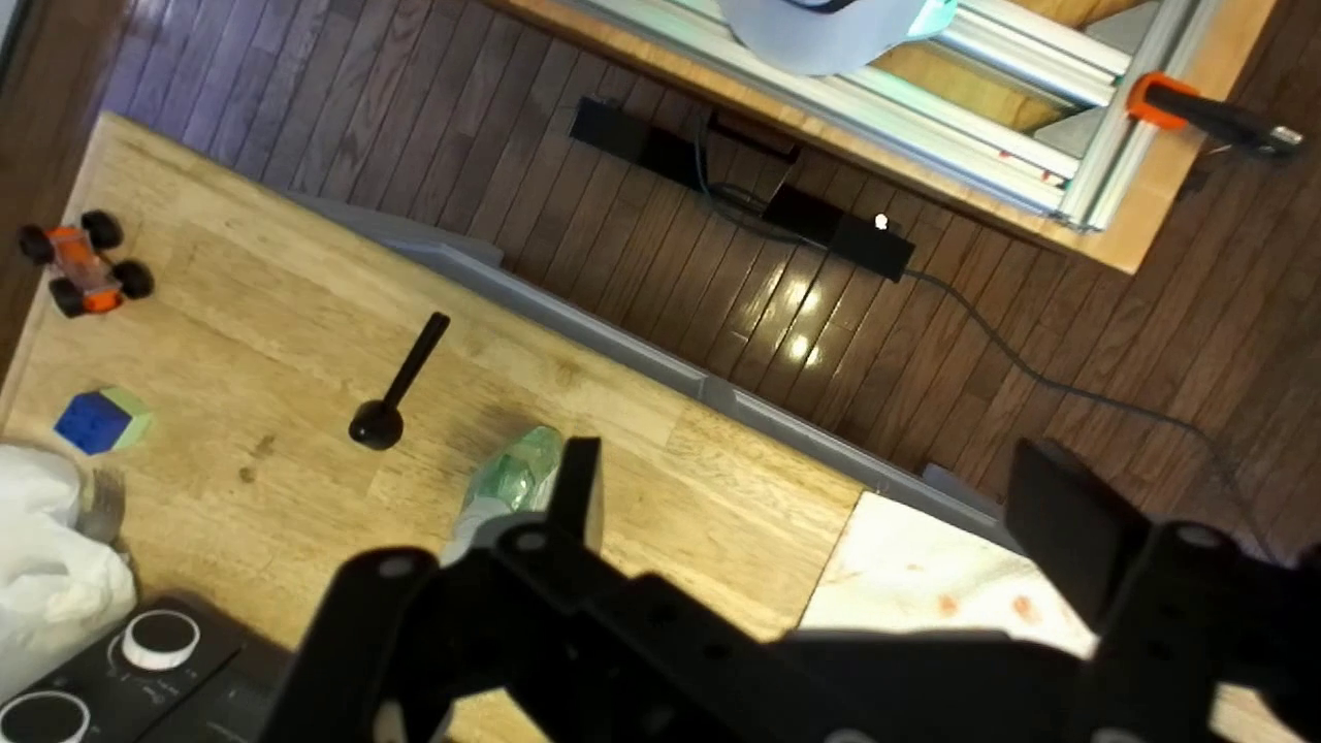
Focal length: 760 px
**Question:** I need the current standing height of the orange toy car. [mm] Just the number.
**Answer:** 48

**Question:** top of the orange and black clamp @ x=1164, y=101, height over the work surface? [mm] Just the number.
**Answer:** 36

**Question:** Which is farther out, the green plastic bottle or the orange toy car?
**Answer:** orange toy car

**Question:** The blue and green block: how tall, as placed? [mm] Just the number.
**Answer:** 24

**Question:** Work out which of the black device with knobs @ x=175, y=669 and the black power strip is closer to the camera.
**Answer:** black device with knobs

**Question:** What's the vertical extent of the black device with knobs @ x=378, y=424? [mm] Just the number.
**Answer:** 20

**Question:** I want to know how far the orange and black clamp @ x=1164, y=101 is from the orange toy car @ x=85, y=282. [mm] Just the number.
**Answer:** 736

